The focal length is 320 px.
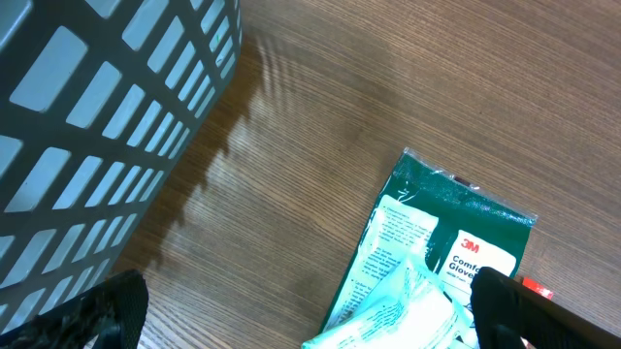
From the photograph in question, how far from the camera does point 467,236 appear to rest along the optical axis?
0.881ft

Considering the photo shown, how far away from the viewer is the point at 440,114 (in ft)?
0.967

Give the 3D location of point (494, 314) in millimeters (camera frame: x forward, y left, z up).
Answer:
(81, -47, -36)

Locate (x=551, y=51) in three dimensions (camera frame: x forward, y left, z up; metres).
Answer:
(0.307, -0.236, 0.122)

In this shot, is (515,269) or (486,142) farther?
(486,142)

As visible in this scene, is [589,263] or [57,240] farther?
[589,263]

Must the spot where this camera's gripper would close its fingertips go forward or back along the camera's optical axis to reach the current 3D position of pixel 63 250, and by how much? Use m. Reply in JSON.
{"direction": "forward", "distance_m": 0.059}

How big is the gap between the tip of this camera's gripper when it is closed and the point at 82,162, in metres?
0.109

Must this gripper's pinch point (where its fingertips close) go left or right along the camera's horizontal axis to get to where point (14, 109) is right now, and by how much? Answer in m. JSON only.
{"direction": "left", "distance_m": 0.084}

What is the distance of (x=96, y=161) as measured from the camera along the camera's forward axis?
0.459 ft

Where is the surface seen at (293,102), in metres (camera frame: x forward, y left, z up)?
(0.290, 0.017, 0.067)

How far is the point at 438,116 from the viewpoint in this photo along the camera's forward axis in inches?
11.59

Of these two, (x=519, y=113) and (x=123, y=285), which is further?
(x=519, y=113)

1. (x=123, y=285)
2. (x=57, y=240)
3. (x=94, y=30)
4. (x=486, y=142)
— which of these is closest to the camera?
(x=123, y=285)

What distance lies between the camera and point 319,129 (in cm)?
28.8

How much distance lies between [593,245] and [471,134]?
0.496 ft

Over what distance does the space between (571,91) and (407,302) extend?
0.864 feet

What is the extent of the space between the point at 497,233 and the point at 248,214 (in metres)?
0.219

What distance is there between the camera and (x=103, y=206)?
0.553 ft

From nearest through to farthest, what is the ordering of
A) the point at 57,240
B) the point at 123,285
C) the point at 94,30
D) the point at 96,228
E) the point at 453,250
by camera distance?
1. the point at 123,285
2. the point at 94,30
3. the point at 57,240
4. the point at 96,228
5. the point at 453,250

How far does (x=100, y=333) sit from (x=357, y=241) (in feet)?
0.748

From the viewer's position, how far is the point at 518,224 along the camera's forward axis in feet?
0.923

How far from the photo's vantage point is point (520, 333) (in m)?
0.072

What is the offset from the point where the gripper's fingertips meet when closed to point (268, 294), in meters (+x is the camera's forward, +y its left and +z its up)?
(0.175, 0.037, -0.069)

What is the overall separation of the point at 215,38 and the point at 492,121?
0.254 m

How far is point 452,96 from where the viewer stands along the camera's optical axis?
297 mm

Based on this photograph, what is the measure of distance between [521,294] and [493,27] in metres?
0.316
